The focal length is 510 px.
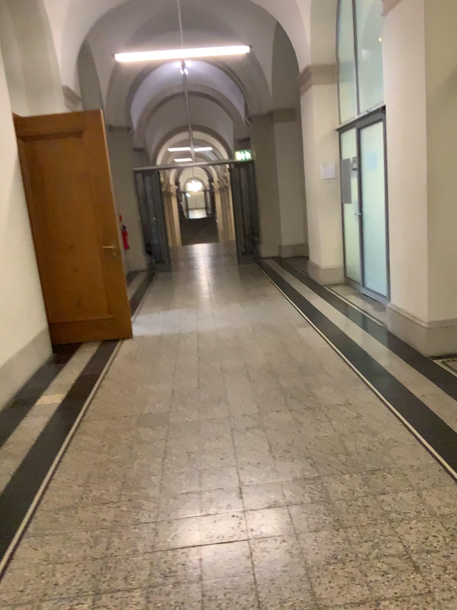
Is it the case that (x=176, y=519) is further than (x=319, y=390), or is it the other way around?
(x=319, y=390)

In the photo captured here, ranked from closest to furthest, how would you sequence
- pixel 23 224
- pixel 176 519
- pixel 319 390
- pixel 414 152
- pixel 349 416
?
pixel 176 519 → pixel 349 416 → pixel 319 390 → pixel 414 152 → pixel 23 224

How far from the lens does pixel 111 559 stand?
2072 mm

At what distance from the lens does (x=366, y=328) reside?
16.1 feet

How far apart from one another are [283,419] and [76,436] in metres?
1.32

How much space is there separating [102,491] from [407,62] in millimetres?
3742

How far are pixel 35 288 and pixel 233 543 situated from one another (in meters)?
3.37

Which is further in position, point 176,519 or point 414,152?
point 414,152

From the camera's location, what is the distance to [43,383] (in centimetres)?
424

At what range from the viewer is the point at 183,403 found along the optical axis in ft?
11.8

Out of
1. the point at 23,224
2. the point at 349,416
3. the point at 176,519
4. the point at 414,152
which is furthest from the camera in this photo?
the point at 23,224

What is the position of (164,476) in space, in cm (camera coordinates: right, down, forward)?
(-34, 91, 266)

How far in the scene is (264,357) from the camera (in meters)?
4.43

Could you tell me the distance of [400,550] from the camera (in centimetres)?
198

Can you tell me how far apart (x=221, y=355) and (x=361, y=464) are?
2.16 meters

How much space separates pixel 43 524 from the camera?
236cm

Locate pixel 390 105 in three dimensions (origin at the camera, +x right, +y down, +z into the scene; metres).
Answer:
(1.35, -1.67, 4.26)

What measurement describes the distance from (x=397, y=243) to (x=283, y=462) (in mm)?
2448

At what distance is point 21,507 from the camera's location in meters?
2.49

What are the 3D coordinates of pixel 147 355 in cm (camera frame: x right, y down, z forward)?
(-77, 49, 478)

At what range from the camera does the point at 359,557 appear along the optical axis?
1.96 metres

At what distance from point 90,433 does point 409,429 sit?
1.96 meters
